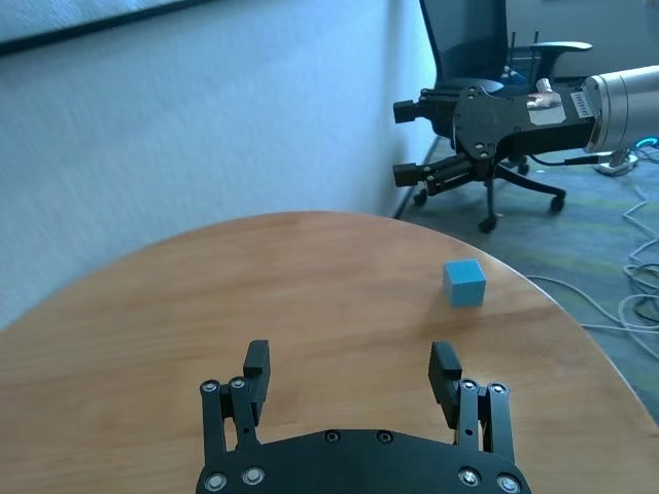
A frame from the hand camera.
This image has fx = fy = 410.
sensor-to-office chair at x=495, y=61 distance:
63.3 in
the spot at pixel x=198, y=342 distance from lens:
14.9 in
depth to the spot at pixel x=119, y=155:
20.7 in
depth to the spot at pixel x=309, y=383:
12.8 in
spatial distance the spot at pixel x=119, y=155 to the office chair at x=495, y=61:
62.0 in
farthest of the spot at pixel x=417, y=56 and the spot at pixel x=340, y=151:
The spot at pixel x=417, y=56
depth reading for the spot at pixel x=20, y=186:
16.7 in
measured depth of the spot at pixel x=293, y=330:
14.7 in
